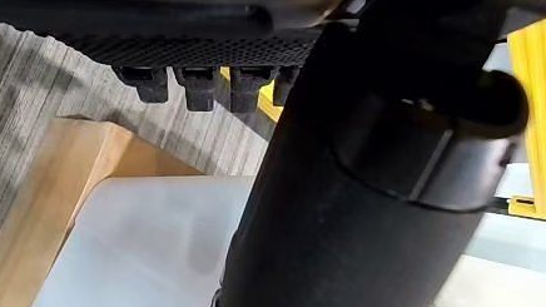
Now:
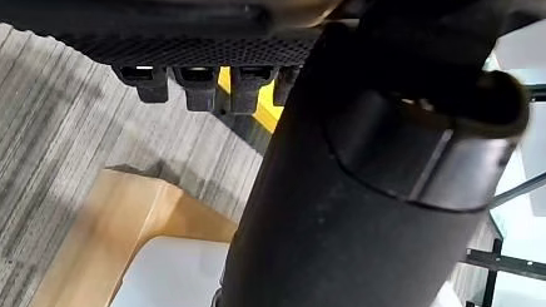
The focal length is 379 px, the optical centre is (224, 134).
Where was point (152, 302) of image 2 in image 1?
[99, 235]
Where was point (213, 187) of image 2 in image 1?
[174, 137]
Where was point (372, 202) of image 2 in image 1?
on the gripper
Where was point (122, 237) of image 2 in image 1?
[72, 181]
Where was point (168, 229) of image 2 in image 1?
[119, 170]
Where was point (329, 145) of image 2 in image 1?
on the gripper
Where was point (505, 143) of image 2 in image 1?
on the gripper
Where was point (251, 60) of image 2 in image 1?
on the gripper
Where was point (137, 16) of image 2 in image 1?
on the gripper
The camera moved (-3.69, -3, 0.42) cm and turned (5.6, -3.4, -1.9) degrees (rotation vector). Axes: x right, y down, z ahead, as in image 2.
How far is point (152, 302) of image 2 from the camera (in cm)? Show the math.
Match in image 1: (99, 235)
Lens distortion: small
With the camera's turn undone = (99, 235) rotated by (-5.6, 3.4, 1.9) degrees = (116, 270)
Disparity in x = 116 − 152 = -36 px
Pixels from centre = 116 − 224 = -108 px
Depth = (focal length × move right − pixels from centre × move ahead) / disparity = (379 × (-3.69) − (-108) × 0.42) / (-36) = (-1398.51 − (-45.36)) / (-36) = -1353.15 / (-36) = 37.6 cm
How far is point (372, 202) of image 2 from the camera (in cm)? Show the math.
Match in image 1: it moves with the camera, so can't triangulate
Depth ≈ 6.8 cm
